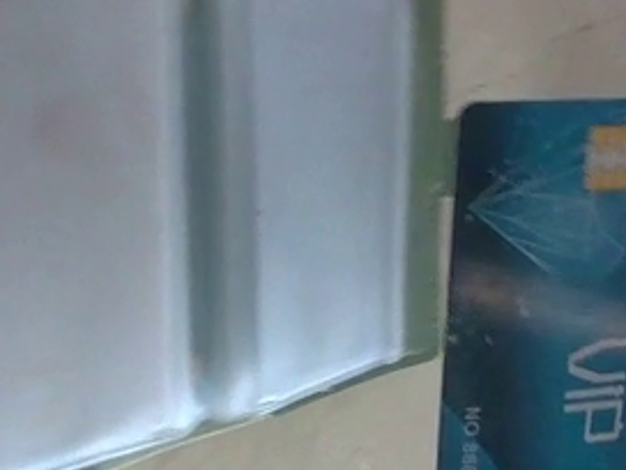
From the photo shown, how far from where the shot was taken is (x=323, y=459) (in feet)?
0.726

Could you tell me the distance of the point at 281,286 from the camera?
0.192 meters

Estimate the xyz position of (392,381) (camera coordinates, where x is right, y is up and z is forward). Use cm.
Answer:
(2.1, -3.8, 23.7)

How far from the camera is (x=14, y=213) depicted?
0.146 m

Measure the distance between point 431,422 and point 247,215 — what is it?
99mm

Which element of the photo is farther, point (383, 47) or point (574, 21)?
point (574, 21)

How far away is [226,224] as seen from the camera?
17.9 centimetres

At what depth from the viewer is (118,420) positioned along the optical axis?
16.7 centimetres

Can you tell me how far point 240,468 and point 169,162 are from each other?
0.245 ft

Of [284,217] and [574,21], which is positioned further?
[574,21]

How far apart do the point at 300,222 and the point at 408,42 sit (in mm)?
55

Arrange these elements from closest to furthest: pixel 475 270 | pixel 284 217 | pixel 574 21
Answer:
pixel 475 270
pixel 284 217
pixel 574 21

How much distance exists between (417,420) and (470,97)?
0.089 m

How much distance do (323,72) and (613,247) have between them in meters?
0.074

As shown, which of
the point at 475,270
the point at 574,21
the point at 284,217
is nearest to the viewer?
the point at 475,270

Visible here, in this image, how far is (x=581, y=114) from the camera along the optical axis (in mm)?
144

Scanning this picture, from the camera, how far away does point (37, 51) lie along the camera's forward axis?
0.145 m

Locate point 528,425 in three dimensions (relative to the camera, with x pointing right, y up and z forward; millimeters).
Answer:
(38, -34, 162)

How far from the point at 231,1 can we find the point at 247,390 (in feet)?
0.260

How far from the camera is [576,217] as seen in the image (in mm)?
150

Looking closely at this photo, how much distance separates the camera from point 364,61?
0.205 m

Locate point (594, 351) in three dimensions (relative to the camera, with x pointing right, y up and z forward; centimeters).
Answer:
(5.0, -2.0, 16.0)

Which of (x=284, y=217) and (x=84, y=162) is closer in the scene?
(x=84, y=162)
